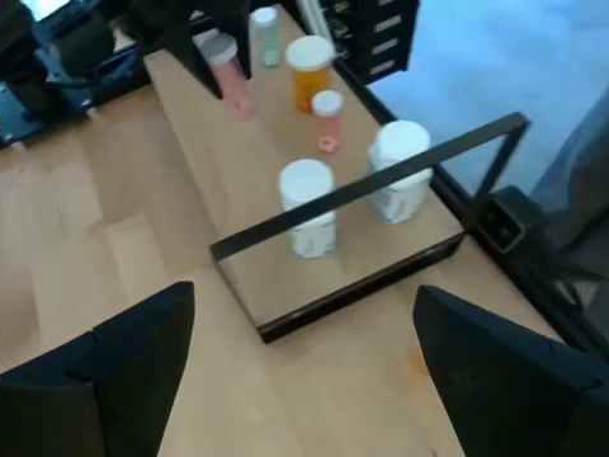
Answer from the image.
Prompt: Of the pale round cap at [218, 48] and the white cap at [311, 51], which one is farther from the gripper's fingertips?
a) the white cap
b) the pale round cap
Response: a)

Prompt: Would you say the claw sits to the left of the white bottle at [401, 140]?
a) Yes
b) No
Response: a)

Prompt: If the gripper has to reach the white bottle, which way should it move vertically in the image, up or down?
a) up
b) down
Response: a)

